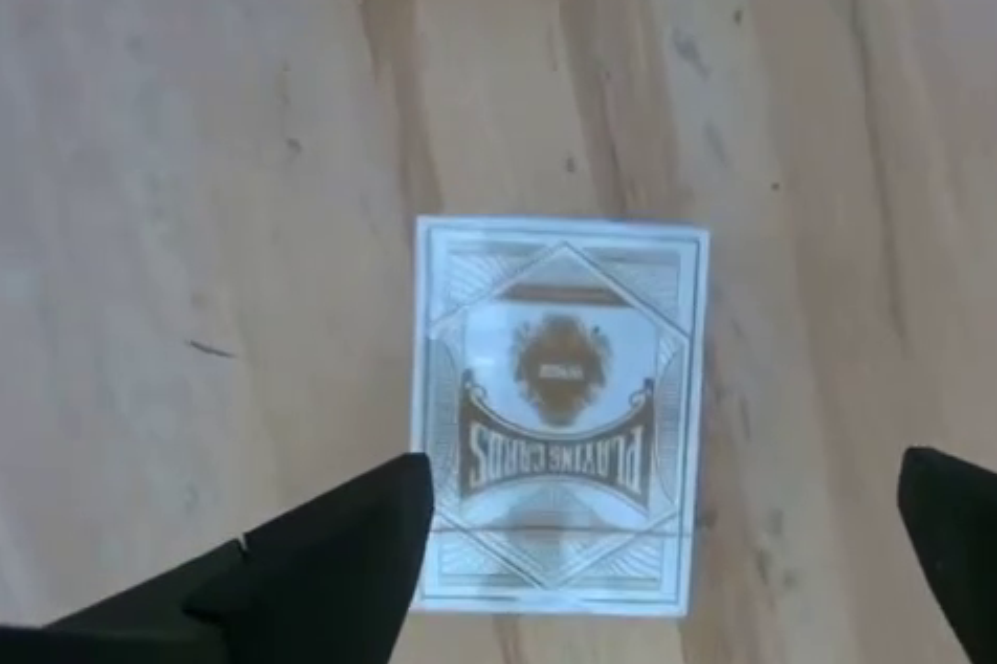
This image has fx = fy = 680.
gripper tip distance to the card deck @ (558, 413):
49 mm
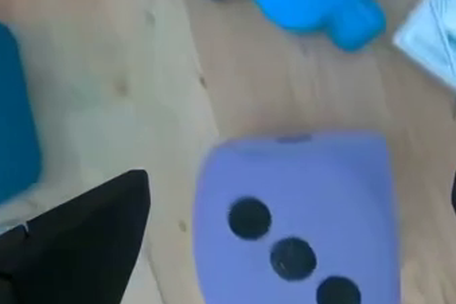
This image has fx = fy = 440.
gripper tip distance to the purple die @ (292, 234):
58 mm
